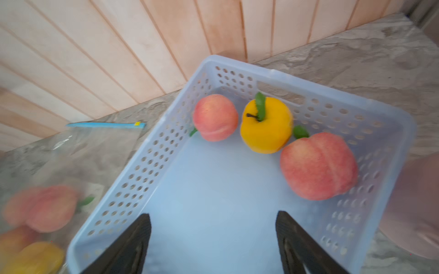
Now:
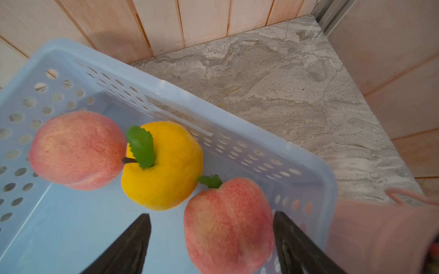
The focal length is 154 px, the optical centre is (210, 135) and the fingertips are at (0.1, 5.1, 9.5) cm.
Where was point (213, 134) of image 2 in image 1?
[303, 105]
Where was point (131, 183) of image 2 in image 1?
[248, 131]
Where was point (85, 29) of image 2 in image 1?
[213, 51]
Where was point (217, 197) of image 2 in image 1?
[308, 139]
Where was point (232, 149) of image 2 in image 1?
[317, 116]
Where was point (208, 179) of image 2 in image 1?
[301, 131]
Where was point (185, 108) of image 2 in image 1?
[287, 85]
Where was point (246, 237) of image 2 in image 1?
[333, 160]
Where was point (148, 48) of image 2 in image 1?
[245, 59]
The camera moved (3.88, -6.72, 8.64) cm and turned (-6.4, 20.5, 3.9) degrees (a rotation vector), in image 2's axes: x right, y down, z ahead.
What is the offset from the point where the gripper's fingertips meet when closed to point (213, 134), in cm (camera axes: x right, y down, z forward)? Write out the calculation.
In image 1: (303, 105)
Lens distortion: small
Without the rotation = (303, 105) rotated by (6.4, -20.5, -3.9) degrees = (238, 88)
Parallax in y = 88 − 134 = -46 px
Pixels from centre = 88 − 135 = -47 px
Depth = (focal length × move down − pixels from centre × move ahead) / parallax = (154 × (-6.72) − (-47) × 8.64) / (-46) = (-1034.88 − (-406.08)) / (-46) = -628.8 / (-46) = 13.7 cm
Right of the camera = (x − centre x) × depth / focal length = (213 − 210) × 13.7 / 154 = 0.3 cm
Down from the camera = (y − centre y) × depth / focal length = (134 − 135) × 13.7 / 154 = -0.1 cm
From the fingertips = (right, down, depth) − fingertips = (0.3, -0.1, 13.7) − (0.1, 5.1, 9.5) = (0.2, -5.2, 4.2) cm
Would the fingertips close on that exact spot? no
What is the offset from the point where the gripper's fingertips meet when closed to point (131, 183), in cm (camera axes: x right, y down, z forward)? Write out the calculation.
In image 1: (248, 131)
Lens distortion: small
Without the rotation = (248, 131) rotated by (6.4, -20.5, -3.9) degrees = (191, 113)
Parallax in y = 113 − 183 = -70 px
Pixels from centre = 113 − 135 = -22 px
Depth = (focal length × move down − pixels from centre × move ahead) / parallax = (154 × (-6.72) − (-22) × 8.64) / (-70) = (-1034.88 − (-190.08)) / (-70) = -844.8 / (-70) = 12.1 cm
Right of the camera ≈ -6.3 cm
Down from the camera ≈ 3.5 cm
From the fingertips = (right, down, depth) − fingertips = (-6.3, 3.5, 12.1) − (0.1, 5.1, 9.5) = (-6.4, -1.6, 2.6) cm
Would the fingertips close on that exact spot? no
